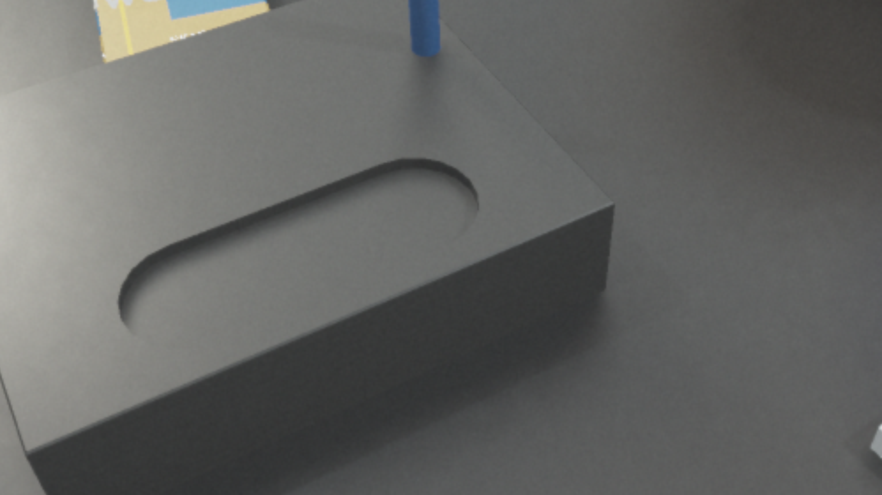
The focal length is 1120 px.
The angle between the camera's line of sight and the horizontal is 47°.
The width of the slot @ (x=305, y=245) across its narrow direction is 3 cm.
